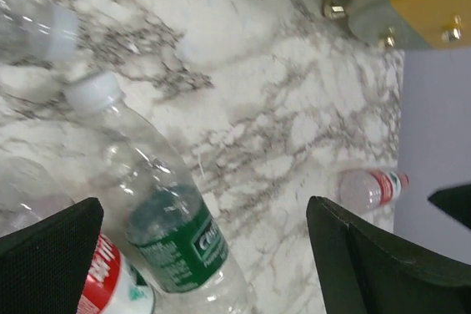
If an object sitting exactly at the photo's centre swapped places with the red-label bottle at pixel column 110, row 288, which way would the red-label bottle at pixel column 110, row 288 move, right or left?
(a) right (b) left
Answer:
(a) right
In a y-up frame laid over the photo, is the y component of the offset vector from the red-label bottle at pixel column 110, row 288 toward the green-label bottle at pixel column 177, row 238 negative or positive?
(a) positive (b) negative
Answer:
(a) positive
